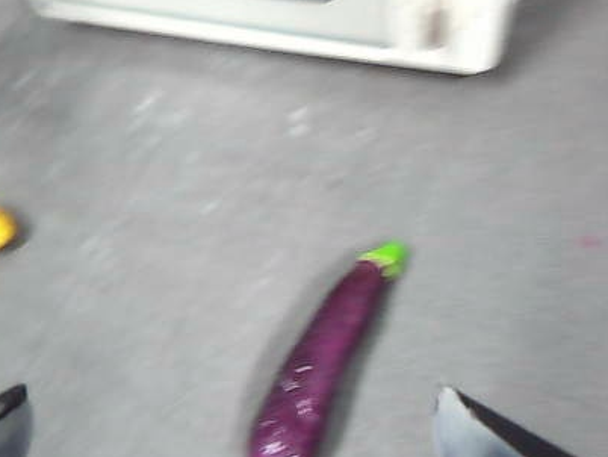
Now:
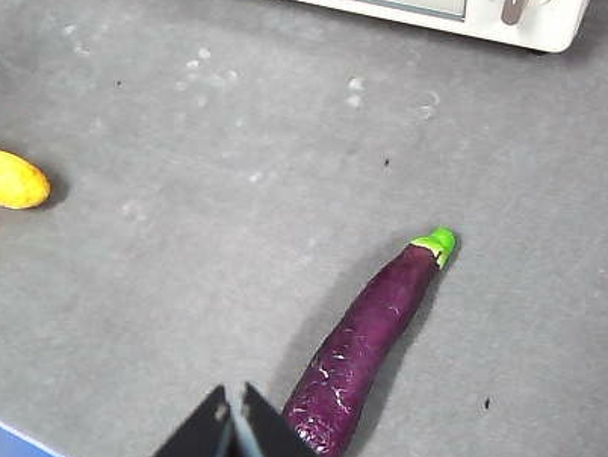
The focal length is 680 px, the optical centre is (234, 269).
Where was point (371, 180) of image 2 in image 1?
[321, 202]
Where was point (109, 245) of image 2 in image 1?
[74, 283]
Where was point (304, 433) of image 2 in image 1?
[274, 445]
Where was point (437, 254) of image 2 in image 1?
[387, 267]
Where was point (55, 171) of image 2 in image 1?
[17, 214]
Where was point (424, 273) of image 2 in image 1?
[376, 285]
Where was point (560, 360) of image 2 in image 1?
[510, 356]
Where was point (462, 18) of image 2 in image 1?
[389, 48]
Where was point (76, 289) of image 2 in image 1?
[44, 328]
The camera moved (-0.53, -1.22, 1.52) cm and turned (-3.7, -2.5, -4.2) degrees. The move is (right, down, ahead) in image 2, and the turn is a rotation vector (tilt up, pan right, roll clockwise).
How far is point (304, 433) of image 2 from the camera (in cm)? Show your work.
Same point in image 1: (274, 445)
Lens distortion: small
With the camera's turn undone = (274, 445) rotated by (3.7, 2.5, 4.2) degrees = (292, 403)
Shift in y = 403 - 433 = -30 px
Pixels from centre = 403 - 269 = 134 px
Depth = (focal length * move down - pixels from centre * move ahead) / shift = (680 * (-1.22) - 134 * 1.52) / (-30) = (-829.6 - 203.68) / (-30) = -1033.28 / (-30) = 34.4 cm
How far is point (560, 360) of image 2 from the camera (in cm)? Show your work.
Same point in image 1: (510, 356)
Lens distortion: small
With the camera's turn undone = (510, 356) rotated by (3.7, 2.5, 4.2) degrees = (537, 334)
Shift in y = 334 - 360 = -26 px
Pixels from centre = 334 - 269 = 65 px
Depth = (focal length * move down - pixels from centre * move ahead) / shift = (680 * (-1.22) - 65 * 1.52) / (-26) = (-829.6 - 98.8) / (-26) = -928.4 / (-26) = 35.7 cm
